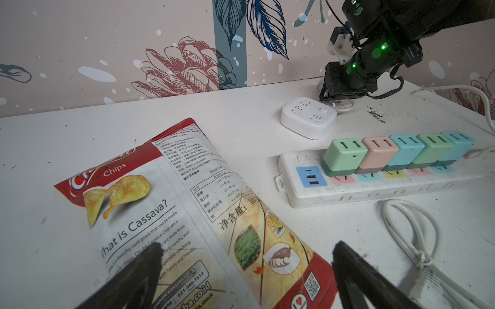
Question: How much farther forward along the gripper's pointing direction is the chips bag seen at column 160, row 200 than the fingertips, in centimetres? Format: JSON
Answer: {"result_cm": 7.1}

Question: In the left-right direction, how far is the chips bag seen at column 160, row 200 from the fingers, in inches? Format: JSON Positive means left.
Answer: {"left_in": 3.2}

